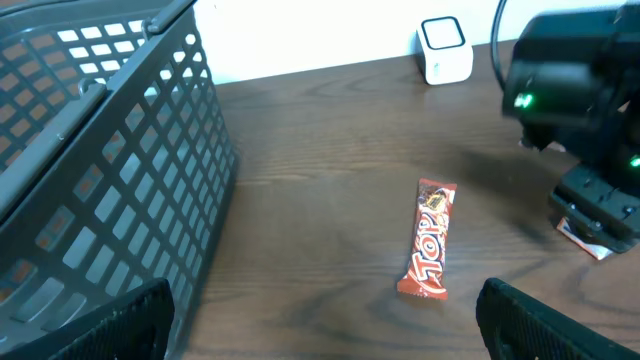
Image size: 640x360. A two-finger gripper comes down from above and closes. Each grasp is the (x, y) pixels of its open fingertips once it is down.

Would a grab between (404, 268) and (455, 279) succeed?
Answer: No

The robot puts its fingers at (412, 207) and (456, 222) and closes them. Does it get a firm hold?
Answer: Yes

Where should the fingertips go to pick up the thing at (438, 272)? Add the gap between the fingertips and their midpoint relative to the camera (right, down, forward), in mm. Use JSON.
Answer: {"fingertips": [[407, 230], [454, 238]], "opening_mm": 57, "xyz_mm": [136, 68, 410]}

